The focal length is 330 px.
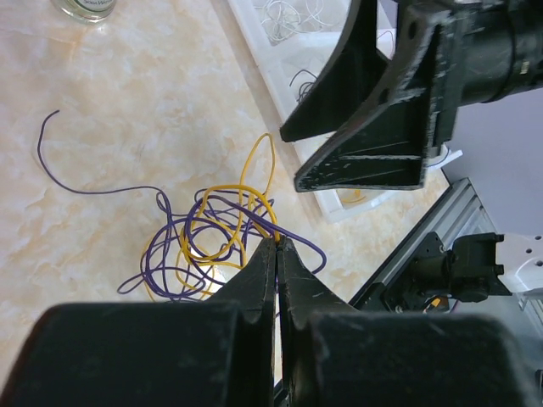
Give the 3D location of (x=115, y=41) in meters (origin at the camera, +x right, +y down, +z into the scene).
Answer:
(-0.187, -0.191, 0.384)

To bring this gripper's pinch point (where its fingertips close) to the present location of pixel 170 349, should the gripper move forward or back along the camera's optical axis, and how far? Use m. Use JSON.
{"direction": "back", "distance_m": 0.118}

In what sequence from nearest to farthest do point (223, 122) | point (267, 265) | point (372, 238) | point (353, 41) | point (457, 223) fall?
1. point (267, 265)
2. point (353, 41)
3. point (223, 122)
4. point (372, 238)
5. point (457, 223)

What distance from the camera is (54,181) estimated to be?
0.318 m

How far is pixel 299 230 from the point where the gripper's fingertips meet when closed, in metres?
0.314

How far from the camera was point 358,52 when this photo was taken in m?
0.229

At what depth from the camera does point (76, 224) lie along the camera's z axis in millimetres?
319

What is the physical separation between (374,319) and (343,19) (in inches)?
27.92

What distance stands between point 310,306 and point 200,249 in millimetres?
321

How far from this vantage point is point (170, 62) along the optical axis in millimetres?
416

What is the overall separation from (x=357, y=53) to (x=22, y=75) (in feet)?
1.058

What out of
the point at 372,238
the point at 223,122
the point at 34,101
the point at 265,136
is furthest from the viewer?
the point at 372,238

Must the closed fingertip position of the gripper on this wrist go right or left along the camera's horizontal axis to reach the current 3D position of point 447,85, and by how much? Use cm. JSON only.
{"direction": "right", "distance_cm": 8.5}

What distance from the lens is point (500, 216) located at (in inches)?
29.05

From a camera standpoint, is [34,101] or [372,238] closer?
[34,101]

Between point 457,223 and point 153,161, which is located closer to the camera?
point 153,161

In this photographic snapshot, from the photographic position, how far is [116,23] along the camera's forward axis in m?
0.389

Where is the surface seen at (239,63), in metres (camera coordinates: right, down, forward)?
(-0.052, -0.203, 0.475)

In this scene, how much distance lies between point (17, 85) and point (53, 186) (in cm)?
10.6

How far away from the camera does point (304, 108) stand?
0.824 ft

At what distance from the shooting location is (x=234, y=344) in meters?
0.037

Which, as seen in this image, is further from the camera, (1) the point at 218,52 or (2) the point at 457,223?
(2) the point at 457,223

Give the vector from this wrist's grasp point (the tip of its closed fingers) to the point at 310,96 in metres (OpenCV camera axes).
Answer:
(0.024, -0.099, 0.097)

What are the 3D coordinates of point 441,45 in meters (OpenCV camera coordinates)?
(0.075, -0.072, 0.149)

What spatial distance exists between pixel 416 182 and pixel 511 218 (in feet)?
2.220

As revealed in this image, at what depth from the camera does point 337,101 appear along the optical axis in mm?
250

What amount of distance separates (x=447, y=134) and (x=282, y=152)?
0.974 ft
